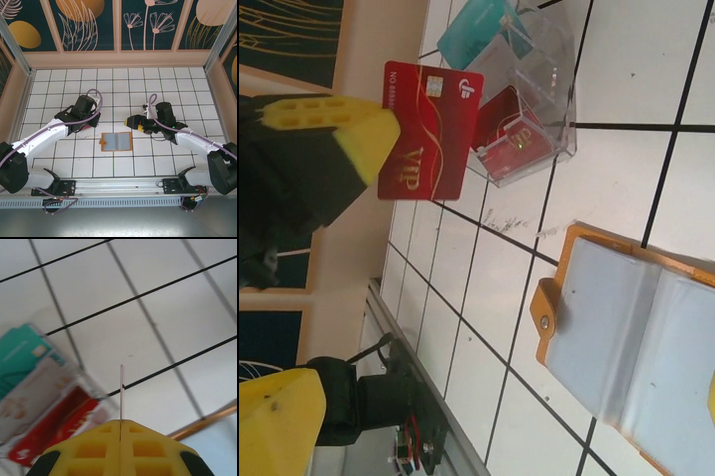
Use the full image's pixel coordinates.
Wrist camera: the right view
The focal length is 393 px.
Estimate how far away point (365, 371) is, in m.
0.699
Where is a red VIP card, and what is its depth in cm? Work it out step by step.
Pixel: (428, 129)
Endpoints: (425, 199), (434, 67)
Size in the image = sqrt((434 - 425)**2 + (199 - 67)**2) = 132 px
Real size ~ 7.6 cm
Depth = focal length * real size / size in the image = 393 * 7.6 / 132 = 22.6 cm
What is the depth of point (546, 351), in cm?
27.6
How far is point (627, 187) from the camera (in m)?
0.236
